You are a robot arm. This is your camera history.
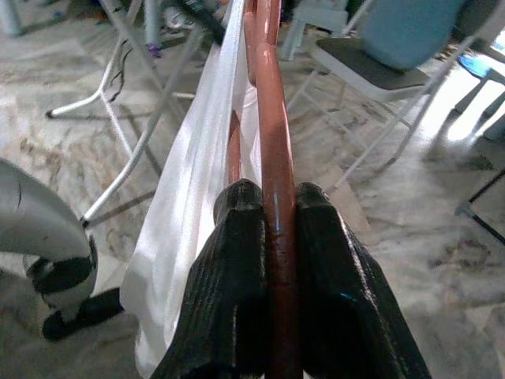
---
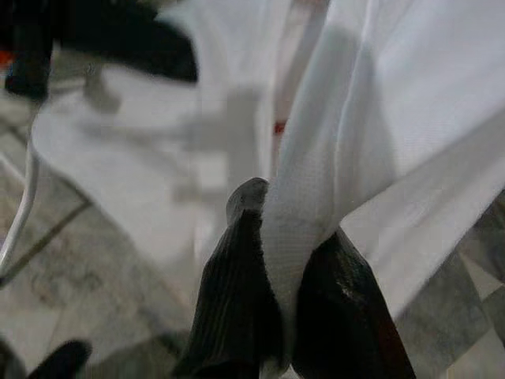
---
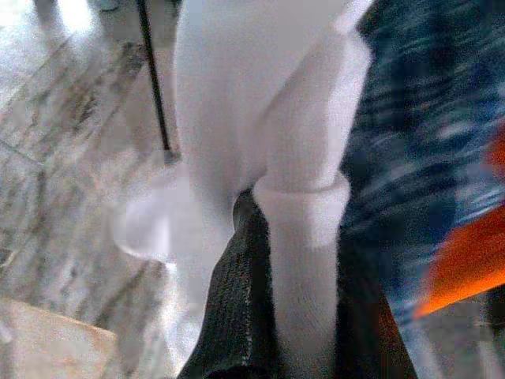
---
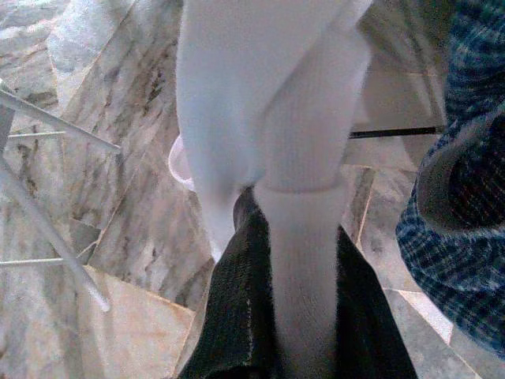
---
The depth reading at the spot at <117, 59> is 96cm.
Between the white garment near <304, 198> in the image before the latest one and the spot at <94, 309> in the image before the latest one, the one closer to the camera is the white garment near <304, 198> in the image before the latest one.
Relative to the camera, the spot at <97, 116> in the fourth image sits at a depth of 90cm.
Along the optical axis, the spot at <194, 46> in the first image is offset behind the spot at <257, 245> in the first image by 76cm.
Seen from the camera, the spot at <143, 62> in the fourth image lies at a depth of 94cm.
